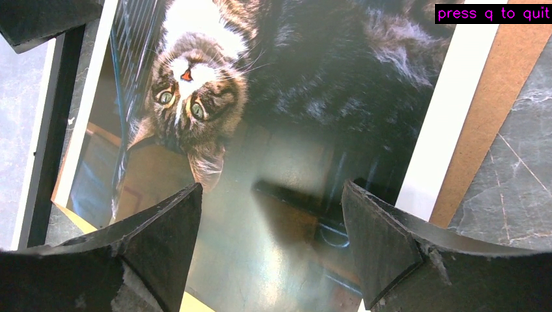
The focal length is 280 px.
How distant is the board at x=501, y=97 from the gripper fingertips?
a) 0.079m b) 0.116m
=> b
